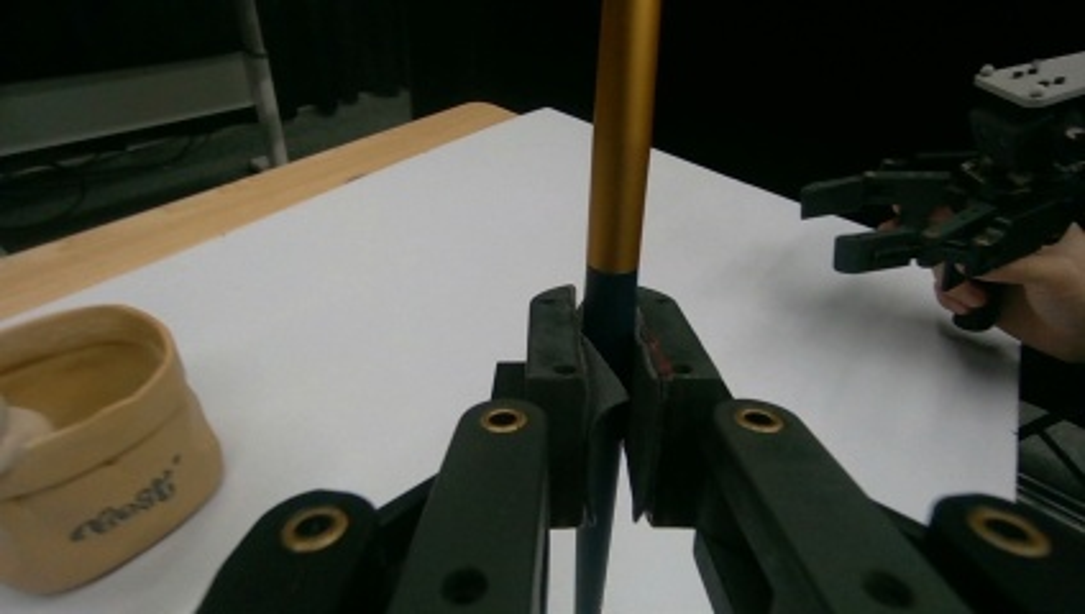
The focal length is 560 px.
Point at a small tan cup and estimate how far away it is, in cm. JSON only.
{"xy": [83, 428], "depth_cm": 18.0}
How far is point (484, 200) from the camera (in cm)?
47.5
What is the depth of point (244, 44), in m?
1.507
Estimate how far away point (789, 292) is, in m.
0.419
